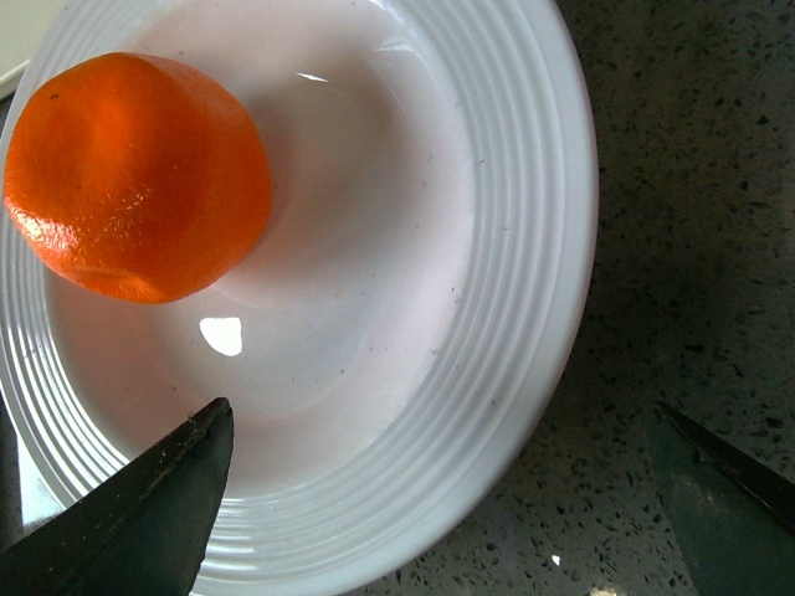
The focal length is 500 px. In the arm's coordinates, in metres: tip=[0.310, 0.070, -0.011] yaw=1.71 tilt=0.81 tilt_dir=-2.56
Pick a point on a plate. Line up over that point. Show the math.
Plate: at (385, 347)
Spot straight below the gripper: (455, 413)
Gap right in the image ≈ -0.029 m
Gap up in the image ≈ 0.018 m
Image right, in the arm's axes = (cos(yaw), sin(yaw)) = (cos(1.71), sin(1.71)) = (-0.139, 0.990)
Image up, in the arm's axes = (-sin(yaw), cos(yaw)) = (-0.990, -0.139)
Move = gap right × image right + gap up × image up = -0.029 × (-0.139, 0.990) + 0.018 × (-0.990, -0.139) = (-0.014, -0.031) m
New position = tip + move = (0.310, 0.070) + (-0.014, -0.031) = (0.296, 0.039) m
Length of the move = √((-0.014)² + (-0.031)²) = 0.034 m
Lined up to begin with (within 0.02 m)? 0.034 ≥ 0.02, so no
